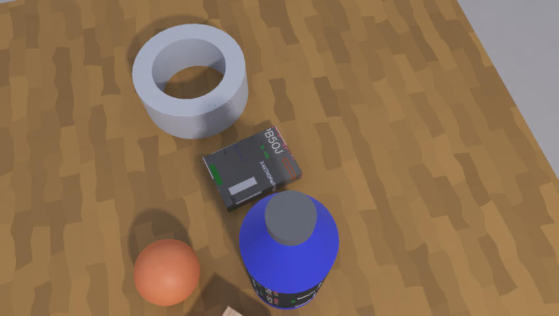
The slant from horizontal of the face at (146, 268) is 25 degrees.
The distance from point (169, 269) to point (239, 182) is 0.113 m.
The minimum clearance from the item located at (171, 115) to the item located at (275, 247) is 0.129 m.
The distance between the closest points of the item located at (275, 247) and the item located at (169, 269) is 0.042 m.
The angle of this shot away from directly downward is 25 degrees.
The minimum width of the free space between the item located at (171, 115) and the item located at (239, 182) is 0.026 m.
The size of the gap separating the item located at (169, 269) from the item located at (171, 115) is 0.117 m.
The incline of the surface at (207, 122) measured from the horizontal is 90 degrees.
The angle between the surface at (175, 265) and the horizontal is 26 degrees.
